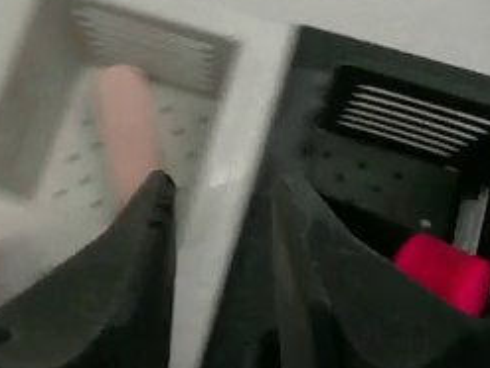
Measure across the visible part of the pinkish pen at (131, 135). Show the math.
Actual size: about 2.4 cm
Edge pixels: (100, 139), (157, 132)
Size in pixels = sqrt((157 - 100)^2 + (139 - 132)^2) = 57 px
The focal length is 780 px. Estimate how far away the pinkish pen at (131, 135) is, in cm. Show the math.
Distance from the camera = focal length * actual size / size in pixels = 780 * 2.4 / 57 = 32.8 cm
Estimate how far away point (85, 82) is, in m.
0.365
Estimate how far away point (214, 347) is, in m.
0.242
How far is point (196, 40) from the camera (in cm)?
28.0
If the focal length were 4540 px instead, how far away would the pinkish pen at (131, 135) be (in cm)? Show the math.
Distance from the camera = focal length * actual size / size in pixels = 4540 * 2.4 / 57 = 191.2 cm
